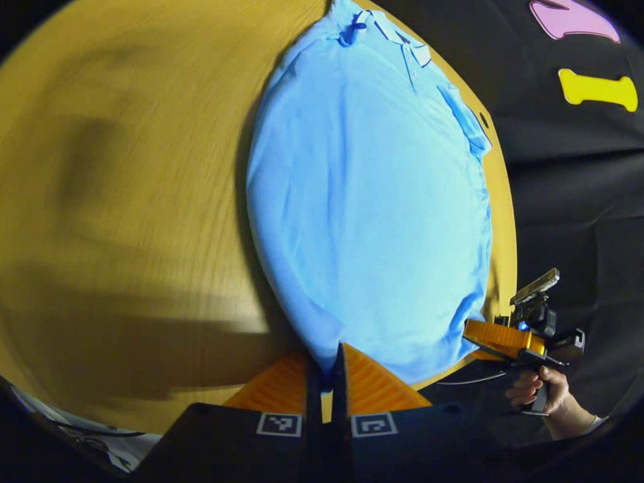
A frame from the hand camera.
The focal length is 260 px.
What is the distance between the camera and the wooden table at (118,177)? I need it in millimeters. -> 87
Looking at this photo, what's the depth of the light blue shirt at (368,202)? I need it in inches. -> 7.2
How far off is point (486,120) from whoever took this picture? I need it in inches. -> 24.1
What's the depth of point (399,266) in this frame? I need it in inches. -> 7.9
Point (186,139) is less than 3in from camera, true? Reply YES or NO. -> NO
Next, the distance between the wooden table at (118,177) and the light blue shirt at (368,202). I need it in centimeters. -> 15.8
